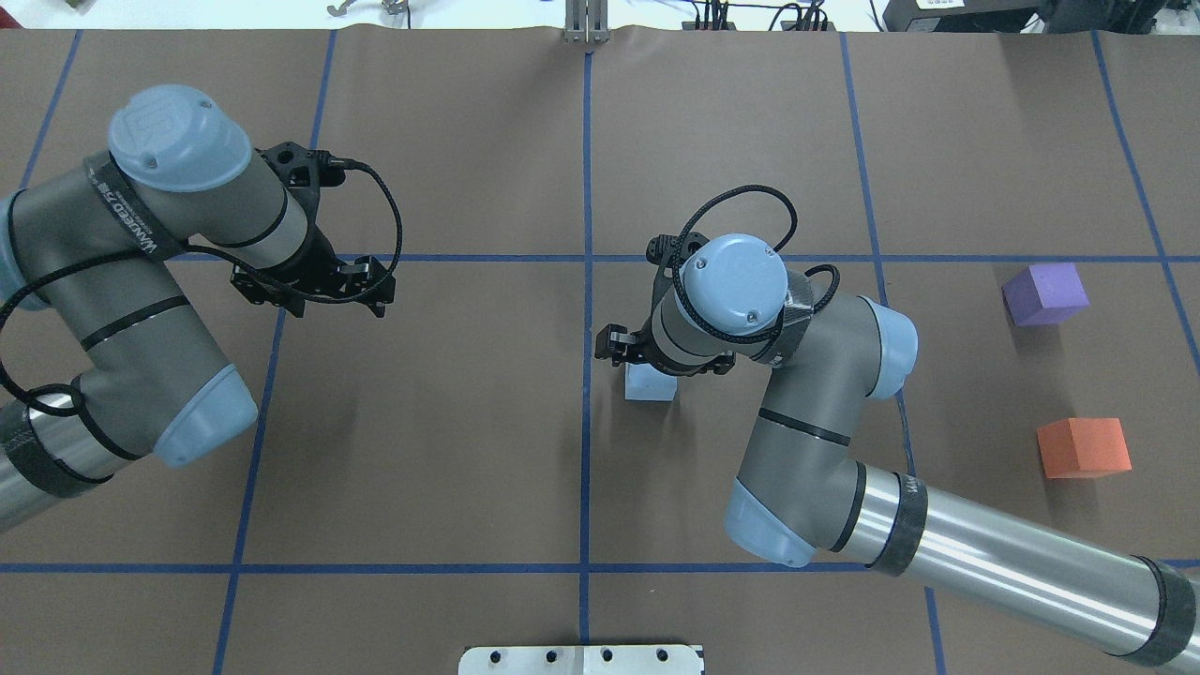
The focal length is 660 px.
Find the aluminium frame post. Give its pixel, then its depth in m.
(586, 22), 0.991 m
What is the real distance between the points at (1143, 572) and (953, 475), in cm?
32.3
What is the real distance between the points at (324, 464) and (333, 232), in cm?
32.1
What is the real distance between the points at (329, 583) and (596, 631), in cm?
30.8
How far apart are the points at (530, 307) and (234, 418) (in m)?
0.434
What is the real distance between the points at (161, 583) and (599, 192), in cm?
71.9
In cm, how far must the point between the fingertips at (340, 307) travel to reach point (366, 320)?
12.0
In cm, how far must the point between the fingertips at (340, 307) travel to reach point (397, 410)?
15.3
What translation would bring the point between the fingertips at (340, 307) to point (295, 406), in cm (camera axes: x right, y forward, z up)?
-8.9, 8.2, -12.0
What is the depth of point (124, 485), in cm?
78.4
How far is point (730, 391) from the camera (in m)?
0.835
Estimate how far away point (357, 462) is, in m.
0.795
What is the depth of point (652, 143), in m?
0.973
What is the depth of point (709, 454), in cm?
80.5
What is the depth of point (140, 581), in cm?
74.1
